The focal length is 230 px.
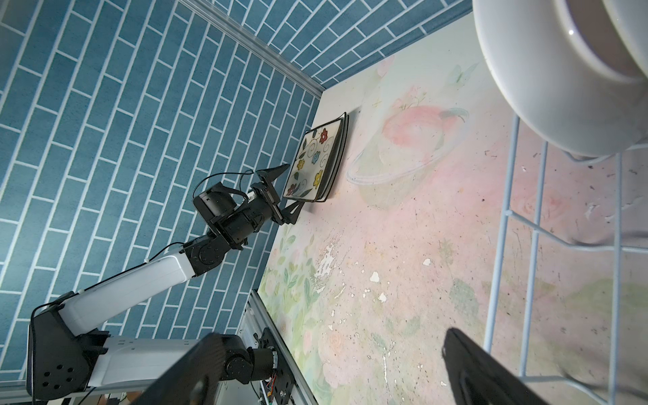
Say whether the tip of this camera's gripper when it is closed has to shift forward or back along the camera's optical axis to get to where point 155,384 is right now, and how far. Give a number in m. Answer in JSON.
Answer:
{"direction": "back", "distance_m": 0.026}

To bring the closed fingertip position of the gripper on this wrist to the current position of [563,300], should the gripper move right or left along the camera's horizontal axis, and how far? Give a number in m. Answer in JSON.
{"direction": "right", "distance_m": 0.224}

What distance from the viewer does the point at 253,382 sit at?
619 mm

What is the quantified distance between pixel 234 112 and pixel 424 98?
0.574 metres

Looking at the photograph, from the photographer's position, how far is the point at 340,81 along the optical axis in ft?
2.473

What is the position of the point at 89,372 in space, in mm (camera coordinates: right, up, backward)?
(-377, -240, -360)

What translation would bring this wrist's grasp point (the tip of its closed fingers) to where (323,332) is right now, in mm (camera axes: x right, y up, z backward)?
(-9, -187, -376)

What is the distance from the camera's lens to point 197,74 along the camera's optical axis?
664mm

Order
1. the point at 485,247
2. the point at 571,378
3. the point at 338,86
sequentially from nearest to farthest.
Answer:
the point at 571,378 < the point at 485,247 < the point at 338,86

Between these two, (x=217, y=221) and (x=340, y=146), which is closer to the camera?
(x=217, y=221)

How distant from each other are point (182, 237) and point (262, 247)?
0.830ft

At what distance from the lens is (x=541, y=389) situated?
0.210 metres

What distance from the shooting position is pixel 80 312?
355 mm

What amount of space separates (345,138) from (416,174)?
254 mm

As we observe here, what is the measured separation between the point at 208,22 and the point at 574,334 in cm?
95.2

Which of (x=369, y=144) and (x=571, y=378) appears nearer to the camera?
(x=571, y=378)

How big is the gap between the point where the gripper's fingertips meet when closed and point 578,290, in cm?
25.9

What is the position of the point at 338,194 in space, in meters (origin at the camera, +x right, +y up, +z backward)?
(0.029, 0.034, -0.562)

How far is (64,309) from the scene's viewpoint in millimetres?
344

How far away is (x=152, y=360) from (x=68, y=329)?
0.434 ft

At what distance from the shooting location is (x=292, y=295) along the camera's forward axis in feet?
1.997

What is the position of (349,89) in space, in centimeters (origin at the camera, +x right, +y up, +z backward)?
(6.7, 32.8, -66.5)

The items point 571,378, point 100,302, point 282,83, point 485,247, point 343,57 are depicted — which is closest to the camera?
point 571,378

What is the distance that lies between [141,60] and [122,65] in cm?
4.5

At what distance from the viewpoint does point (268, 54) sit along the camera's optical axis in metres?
0.733

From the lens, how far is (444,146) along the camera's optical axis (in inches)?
14.29
